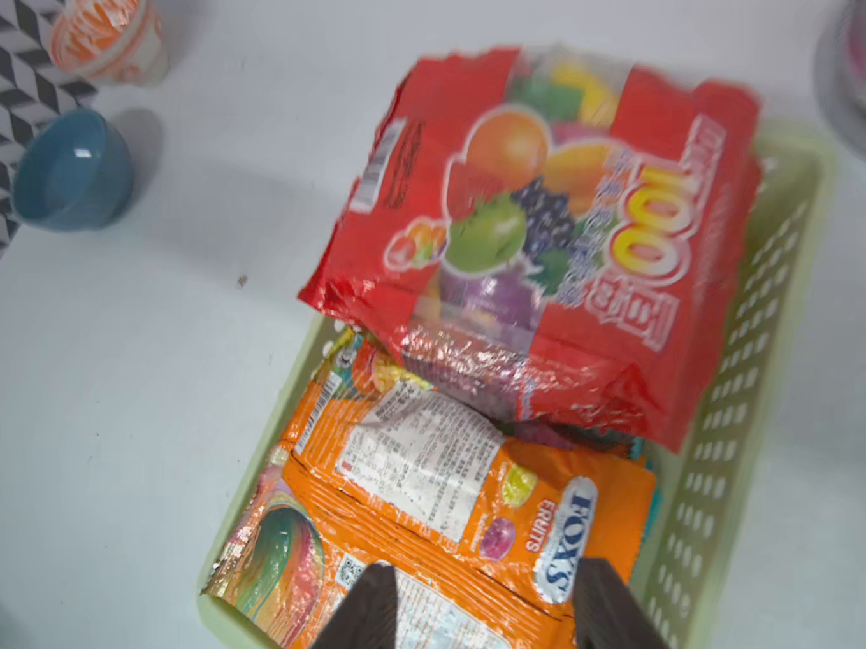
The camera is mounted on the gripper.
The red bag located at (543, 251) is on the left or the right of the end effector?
Right
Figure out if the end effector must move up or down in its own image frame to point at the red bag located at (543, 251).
Up
